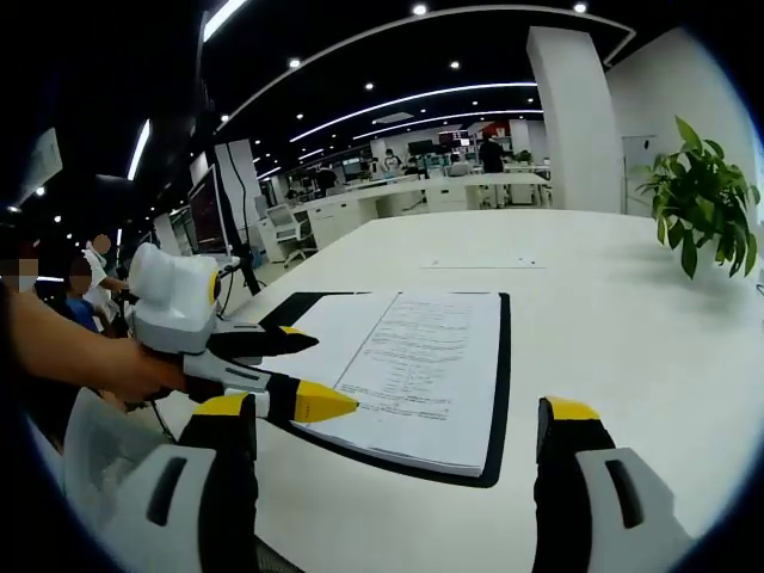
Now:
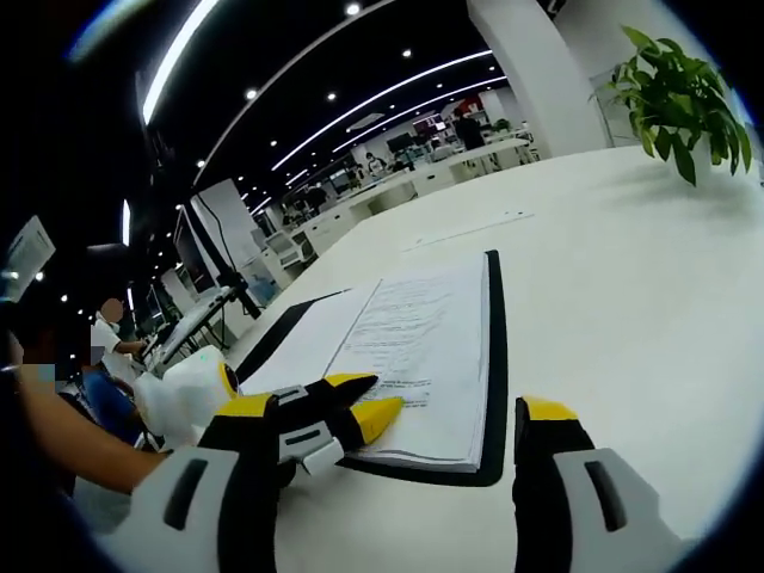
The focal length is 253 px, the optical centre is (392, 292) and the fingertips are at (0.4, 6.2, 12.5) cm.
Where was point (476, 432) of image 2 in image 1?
[482, 446]
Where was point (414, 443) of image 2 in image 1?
[430, 449]
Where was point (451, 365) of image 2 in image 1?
[465, 390]
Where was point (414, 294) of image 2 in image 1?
[432, 316]
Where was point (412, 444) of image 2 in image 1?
[428, 449]
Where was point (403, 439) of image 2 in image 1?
[420, 444]
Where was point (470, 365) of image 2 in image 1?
[483, 393]
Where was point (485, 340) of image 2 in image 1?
[494, 375]
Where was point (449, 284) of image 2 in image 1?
[465, 316]
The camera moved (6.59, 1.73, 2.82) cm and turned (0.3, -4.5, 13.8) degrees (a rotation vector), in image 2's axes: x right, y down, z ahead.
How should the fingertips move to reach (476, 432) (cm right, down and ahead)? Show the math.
Same point in image 1: (482, 446)
Lens distortion: too large to triangulate
Depth by eye ~ 14.3 cm
Right of the camera ~ 5.7 cm
Down from the camera ~ 9.4 cm
Offset = (right, down, depth) - fingertips = (5.7, 9.4, 14.3) - (0.4, 6.2, 12.5) = (5.3, 3.2, 1.8) cm
Between the fingers? no
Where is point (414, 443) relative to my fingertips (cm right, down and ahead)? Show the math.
Same point in image 1: (430, 449)
Lens distortion: too large to triangulate
Depth by eye ~ 15.6 cm
Right of the camera ~ 1.6 cm
Down from the camera ~ 10.7 cm
Offset = (right, down, depth) - fingertips = (1.6, 10.7, 15.6) - (0.4, 6.2, 12.5) = (1.2, 4.5, 3.1) cm
Between the fingers? no
